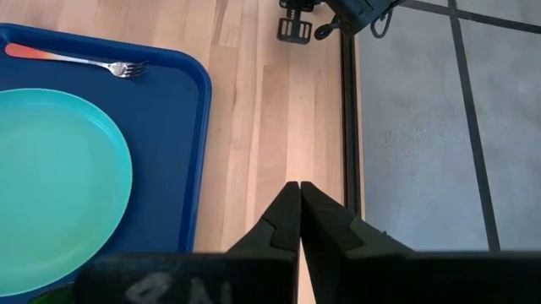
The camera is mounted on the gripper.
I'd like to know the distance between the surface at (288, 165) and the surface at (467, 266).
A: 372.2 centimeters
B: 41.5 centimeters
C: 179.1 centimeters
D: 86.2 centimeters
B
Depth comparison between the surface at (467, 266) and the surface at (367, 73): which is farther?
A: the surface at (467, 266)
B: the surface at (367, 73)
B
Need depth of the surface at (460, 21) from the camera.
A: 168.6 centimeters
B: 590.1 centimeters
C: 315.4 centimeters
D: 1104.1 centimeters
A
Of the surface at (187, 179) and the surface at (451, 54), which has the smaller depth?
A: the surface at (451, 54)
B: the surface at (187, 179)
B
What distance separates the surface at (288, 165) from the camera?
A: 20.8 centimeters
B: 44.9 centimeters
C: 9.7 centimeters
B
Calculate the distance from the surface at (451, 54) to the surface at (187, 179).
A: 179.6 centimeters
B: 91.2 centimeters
A
